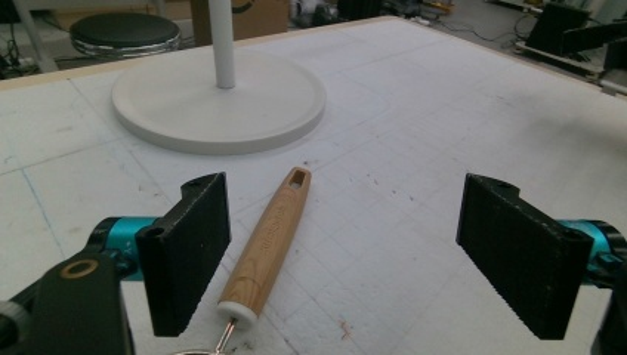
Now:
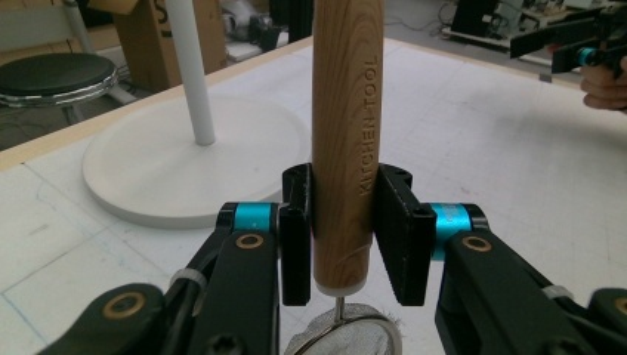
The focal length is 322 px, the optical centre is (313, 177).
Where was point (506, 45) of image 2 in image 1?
[586, 67]
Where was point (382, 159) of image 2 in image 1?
[393, 131]
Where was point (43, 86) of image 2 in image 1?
[115, 39]
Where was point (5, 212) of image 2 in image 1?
[43, 111]
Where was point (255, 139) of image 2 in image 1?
[272, 92]
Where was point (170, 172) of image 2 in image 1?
[186, 104]
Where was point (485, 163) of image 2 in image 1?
[503, 154]
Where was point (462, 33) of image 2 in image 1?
[537, 49]
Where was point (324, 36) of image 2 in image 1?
moved
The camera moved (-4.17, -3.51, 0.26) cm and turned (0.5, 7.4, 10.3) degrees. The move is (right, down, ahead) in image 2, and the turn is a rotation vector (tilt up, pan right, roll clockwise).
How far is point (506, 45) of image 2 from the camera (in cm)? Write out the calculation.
Match in image 1: (586, 67)
Lens distortion: small
Without the rotation = (586, 67) rotated by (-0.5, -7.4, -10.3) degrees = (500, 40)
Shift in x = 500 − 506 = -6 px, too small to triangulate
Estimated depth ≈ 281.0 cm
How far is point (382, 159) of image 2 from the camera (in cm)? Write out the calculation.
Match in image 1: (393, 131)
Lens distortion: small
Without the rotation = (393, 131) rotated by (-0.5, -7.4, -10.3) degrees = (341, 125)
Shift in x = 341 − 382 = -41 px
Pixels from centre = 341 − 313 = 28 px
Depth = (focal length × move right − pixels from centre × move ahead) ÷ shift = (322 × (-4.17) − 28 × 0.26) ÷ (-41) = (-1342.74 − 7.28) ÷ (-41) = -1350.02 ÷ (-41) = 32.9 cm
